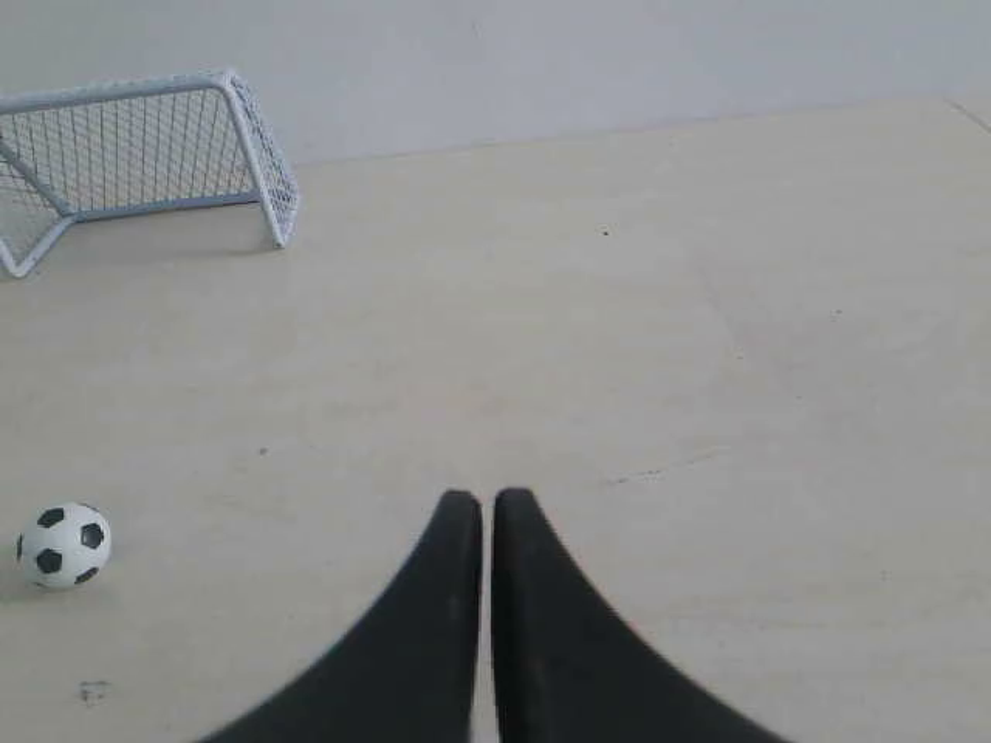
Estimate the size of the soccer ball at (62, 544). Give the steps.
True size: about 3.4 cm
Opposite edges: (36, 518), (94, 576)
Size in the image = sqrt((94 - 36)^2 + (576 - 518)^2) = 82 px
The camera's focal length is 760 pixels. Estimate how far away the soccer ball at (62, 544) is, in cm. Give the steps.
Distance from the camera = focal length * true size / size in the image = 760 * 3.4 / 82 = 31.5 cm
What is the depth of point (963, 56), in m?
0.62
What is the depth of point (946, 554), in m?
0.29
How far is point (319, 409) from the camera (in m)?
0.41
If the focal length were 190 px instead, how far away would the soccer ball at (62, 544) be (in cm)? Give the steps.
Distance from the camera = focal length * true size / size in the image = 190 * 3.4 / 82 = 7.9 cm
